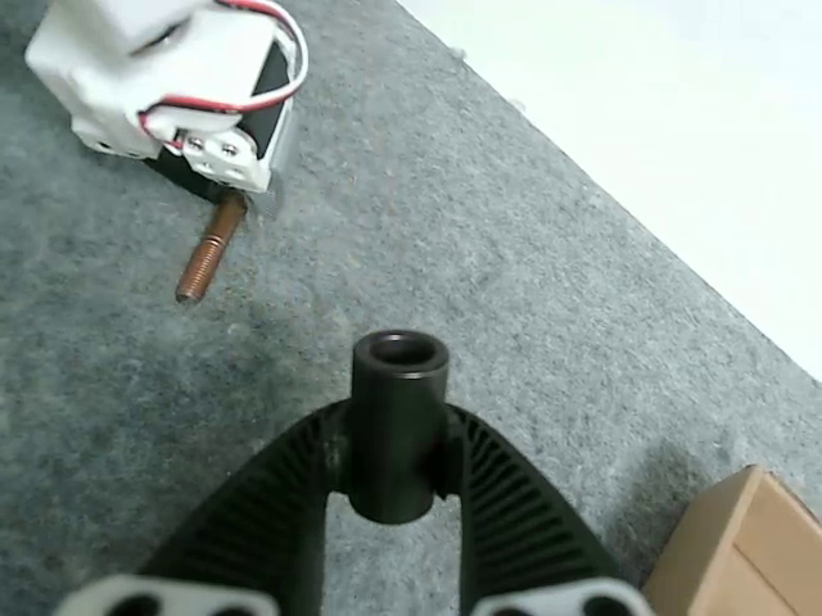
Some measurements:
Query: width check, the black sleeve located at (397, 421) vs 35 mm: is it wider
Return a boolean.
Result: false
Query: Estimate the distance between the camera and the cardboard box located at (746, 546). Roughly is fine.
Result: Around 269 mm.
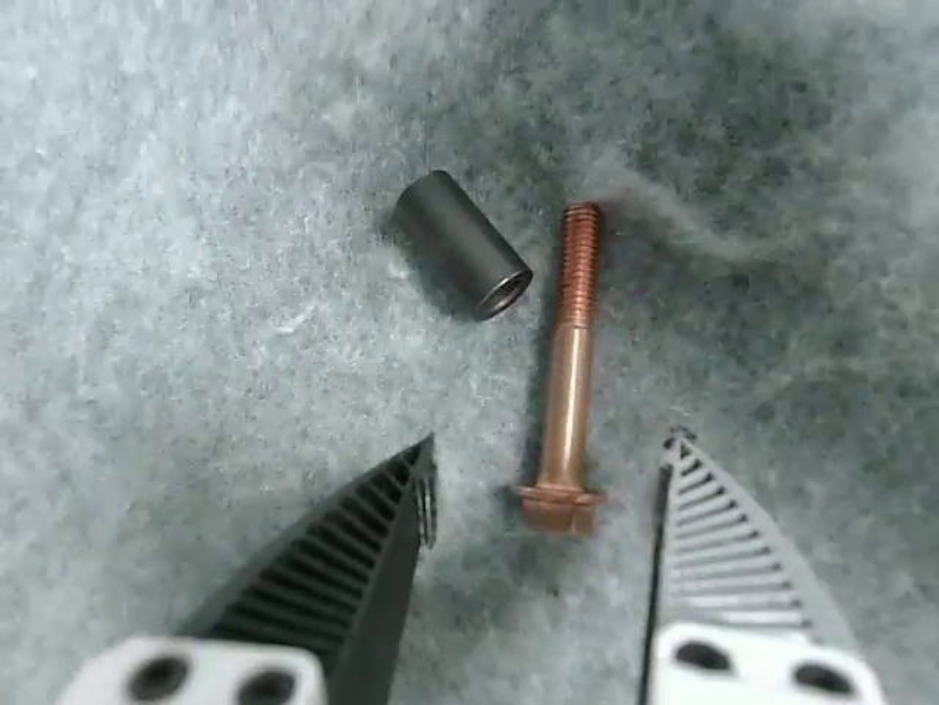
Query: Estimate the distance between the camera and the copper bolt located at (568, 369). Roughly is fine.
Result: Around 148 mm.
